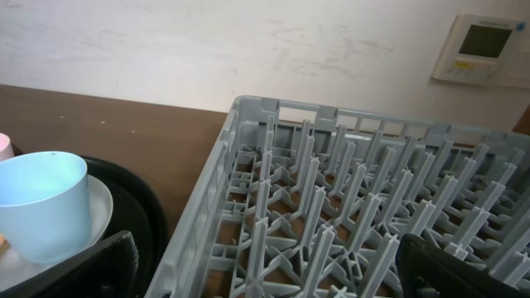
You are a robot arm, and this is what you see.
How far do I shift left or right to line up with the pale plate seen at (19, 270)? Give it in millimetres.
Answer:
222 mm left
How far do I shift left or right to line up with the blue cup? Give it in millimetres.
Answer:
169 mm left
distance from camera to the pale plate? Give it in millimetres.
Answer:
242 mm
